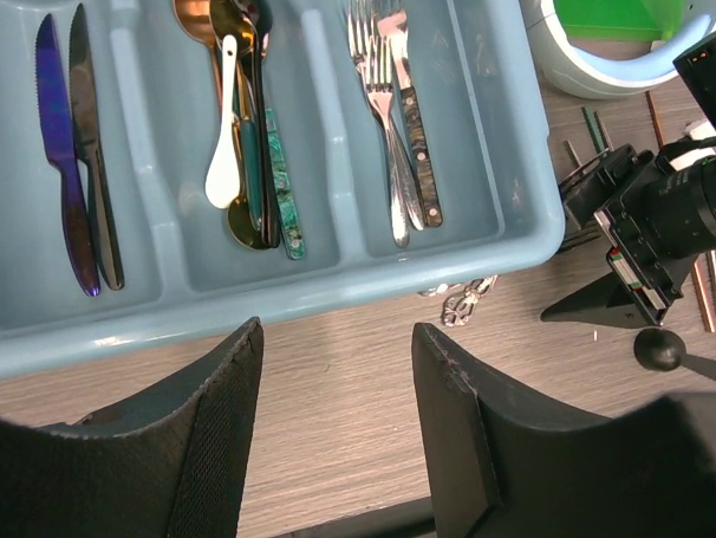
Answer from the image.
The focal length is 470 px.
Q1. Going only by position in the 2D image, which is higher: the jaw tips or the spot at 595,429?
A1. the jaw tips

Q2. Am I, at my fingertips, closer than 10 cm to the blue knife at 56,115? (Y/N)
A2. N

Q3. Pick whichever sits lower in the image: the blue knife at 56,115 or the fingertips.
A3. the fingertips

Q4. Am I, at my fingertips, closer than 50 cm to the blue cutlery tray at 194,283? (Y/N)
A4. Y

